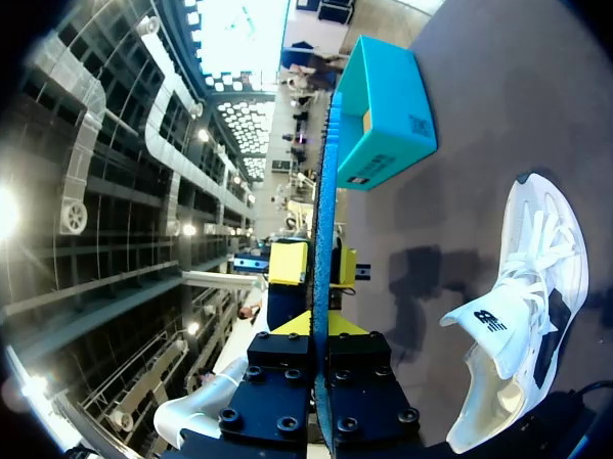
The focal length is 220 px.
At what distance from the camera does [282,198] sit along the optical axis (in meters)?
6.766

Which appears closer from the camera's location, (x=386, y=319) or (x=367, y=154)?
(x=367, y=154)

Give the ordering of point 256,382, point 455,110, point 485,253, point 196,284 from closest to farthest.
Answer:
1. point 256,382
2. point 485,253
3. point 455,110
4. point 196,284

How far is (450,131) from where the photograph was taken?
288 millimetres

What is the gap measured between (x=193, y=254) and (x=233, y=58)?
6.734 metres

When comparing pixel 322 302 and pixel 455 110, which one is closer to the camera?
pixel 322 302

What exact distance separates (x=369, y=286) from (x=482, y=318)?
55.7 cm

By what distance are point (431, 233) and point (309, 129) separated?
665.6 cm

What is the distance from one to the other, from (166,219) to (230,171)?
10.558 feet

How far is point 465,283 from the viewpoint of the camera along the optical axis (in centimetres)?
25.7

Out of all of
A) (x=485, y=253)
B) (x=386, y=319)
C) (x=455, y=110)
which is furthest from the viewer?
(x=386, y=319)

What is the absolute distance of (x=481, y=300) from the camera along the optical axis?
101mm

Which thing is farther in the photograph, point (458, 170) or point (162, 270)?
point (162, 270)

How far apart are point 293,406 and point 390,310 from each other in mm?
503

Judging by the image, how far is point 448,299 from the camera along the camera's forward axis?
289 millimetres

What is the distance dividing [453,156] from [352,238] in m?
0.550

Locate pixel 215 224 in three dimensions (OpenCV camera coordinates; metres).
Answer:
(-3.342, -0.195, 7.410)

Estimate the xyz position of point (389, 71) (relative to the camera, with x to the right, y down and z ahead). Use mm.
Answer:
(163, -328, 330)

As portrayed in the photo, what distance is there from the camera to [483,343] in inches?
2.92

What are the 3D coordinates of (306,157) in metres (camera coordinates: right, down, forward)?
(-0.017, -2.210, 6.401)

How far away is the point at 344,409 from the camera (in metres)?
0.049

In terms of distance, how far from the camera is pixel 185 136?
5501 mm

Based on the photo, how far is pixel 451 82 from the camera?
0.839ft
